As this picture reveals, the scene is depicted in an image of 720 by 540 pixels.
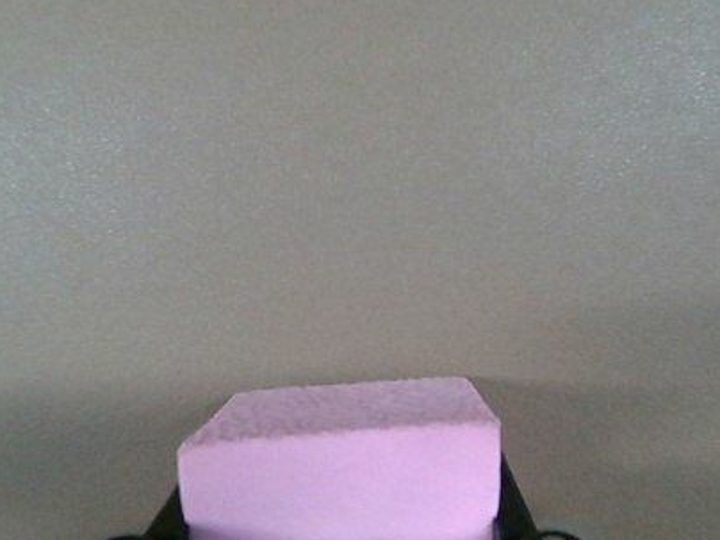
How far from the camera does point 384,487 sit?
119 millimetres

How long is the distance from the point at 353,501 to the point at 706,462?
110 millimetres

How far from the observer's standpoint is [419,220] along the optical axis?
0.185 meters

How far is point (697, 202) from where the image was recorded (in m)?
0.177

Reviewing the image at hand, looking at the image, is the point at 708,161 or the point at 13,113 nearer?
the point at 708,161

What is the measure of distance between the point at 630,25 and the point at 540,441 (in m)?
0.114

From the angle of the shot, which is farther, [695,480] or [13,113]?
[13,113]

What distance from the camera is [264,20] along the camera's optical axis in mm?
189

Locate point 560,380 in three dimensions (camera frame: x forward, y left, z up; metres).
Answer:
(0.182, -0.053, -0.029)

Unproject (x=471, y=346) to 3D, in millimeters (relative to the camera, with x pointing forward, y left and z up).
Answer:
(185, -30, -20)

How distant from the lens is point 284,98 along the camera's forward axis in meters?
0.189

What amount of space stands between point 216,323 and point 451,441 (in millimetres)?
94

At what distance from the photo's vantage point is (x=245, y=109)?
7.49 inches

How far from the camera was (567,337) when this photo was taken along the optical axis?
0.182 metres

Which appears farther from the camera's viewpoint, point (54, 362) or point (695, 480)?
point (54, 362)

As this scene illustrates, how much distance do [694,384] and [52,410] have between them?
0.175 metres

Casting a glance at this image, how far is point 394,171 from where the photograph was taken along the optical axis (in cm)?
18.6

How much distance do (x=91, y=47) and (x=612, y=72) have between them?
14.5 cm

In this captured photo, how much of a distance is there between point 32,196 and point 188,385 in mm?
70

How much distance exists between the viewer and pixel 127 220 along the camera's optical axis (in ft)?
0.642

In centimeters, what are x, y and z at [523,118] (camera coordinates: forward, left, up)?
(18.1, -4.4, 4.1)
